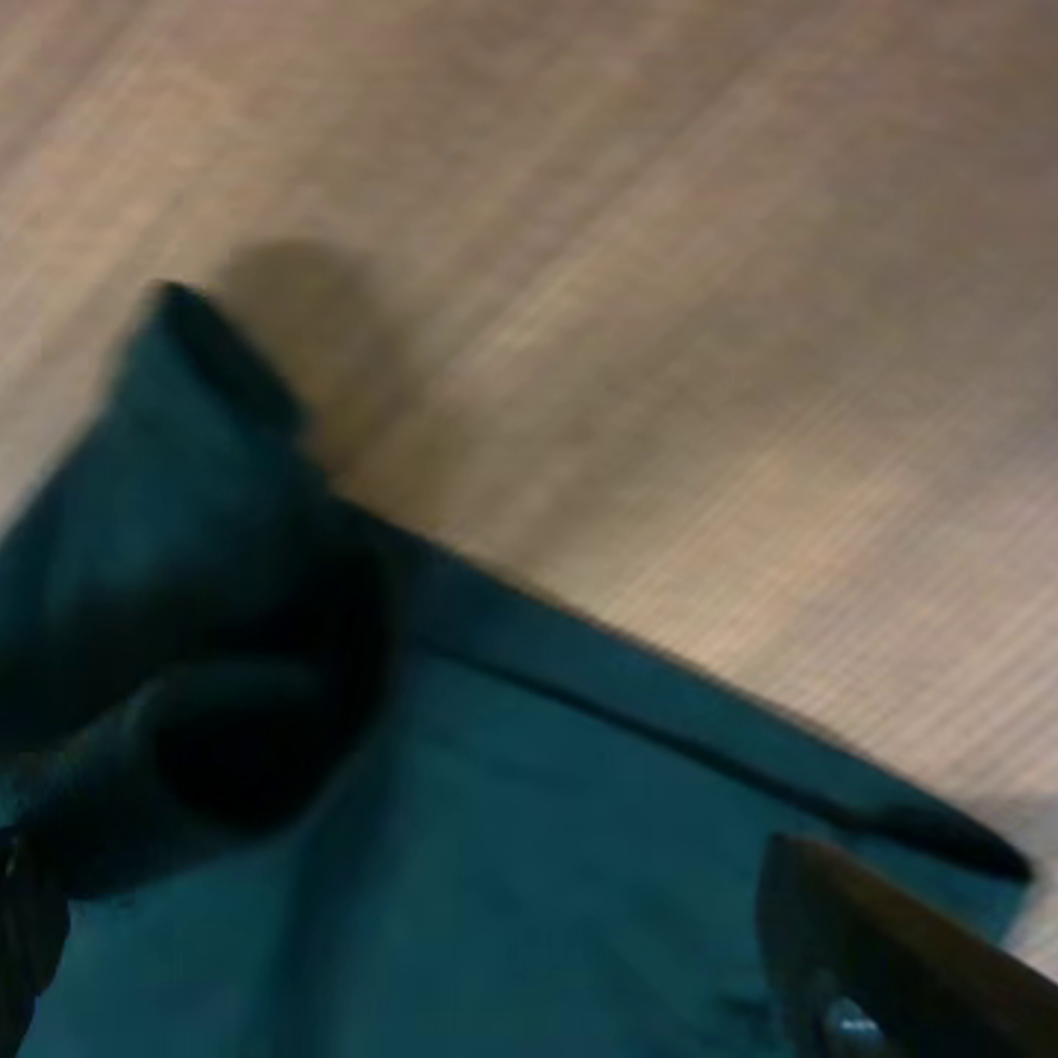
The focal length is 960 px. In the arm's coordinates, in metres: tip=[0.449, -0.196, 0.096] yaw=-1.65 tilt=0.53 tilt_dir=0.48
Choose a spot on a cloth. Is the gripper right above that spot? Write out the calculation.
Cloth: pixel (492, 906)
Going straight down, the gripper lands at: (564, 705)
Offset right in the picture ~ -0.016 m
Offset up in the picture ~ -0.044 m
Picture right, in the arm's axes = (cos(yaw), sin(yaw)) = (cos(-1.65), sin(-1.65)) = (-0.079, -0.997)
Picture up, in the arm's axes = (-sin(yaw), cos(yaw)) = (0.997, -0.079)
Move = offset right * picture right + offset up * picture up = -0.016 * (-0.079, -0.997) + (-0.044) * (0.997, -0.079) = (-0.043, 0.019) m
New position = tip + move = (0.449, -0.196) + (-0.043, 0.019) = (0.406, -0.177) m
Distance to move = sqrt((-0.043)**2 + 0.019**2) = 0.047 m
Lined up (within 0.02 m)? 0.047 >= 0.02, so no
